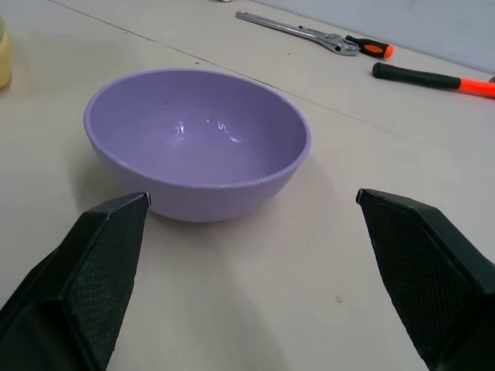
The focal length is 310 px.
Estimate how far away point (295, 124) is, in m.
0.20
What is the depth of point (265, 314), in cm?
14.7
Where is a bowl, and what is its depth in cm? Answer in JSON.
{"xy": [197, 140], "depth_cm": 23.6}
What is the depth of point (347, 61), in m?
0.47
